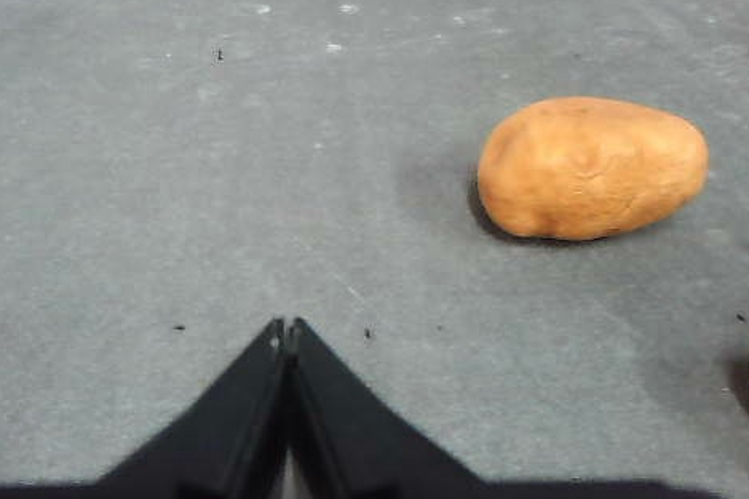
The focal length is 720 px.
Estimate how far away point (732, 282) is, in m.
0.301
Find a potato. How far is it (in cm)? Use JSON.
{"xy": [574, 167], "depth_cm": 28.8}
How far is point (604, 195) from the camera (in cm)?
29.2
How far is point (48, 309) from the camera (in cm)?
29.0
